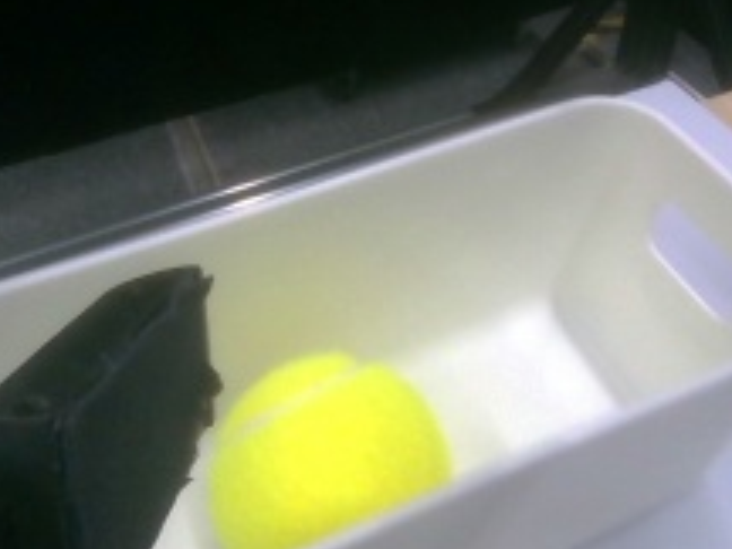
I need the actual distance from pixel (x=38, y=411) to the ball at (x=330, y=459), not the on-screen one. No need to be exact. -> It's about 13 cm.
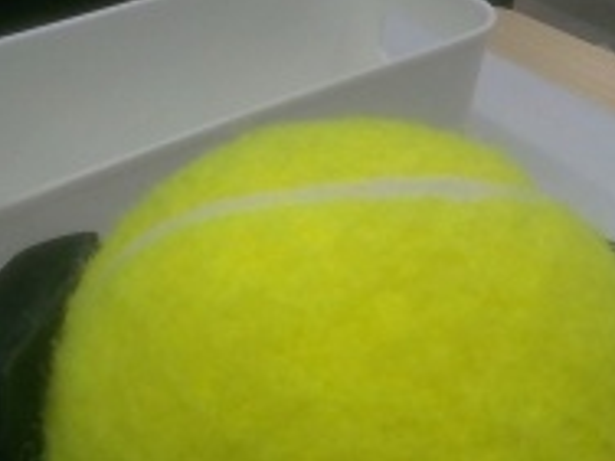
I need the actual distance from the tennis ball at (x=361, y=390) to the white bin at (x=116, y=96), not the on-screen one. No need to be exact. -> It's about 25 cm.
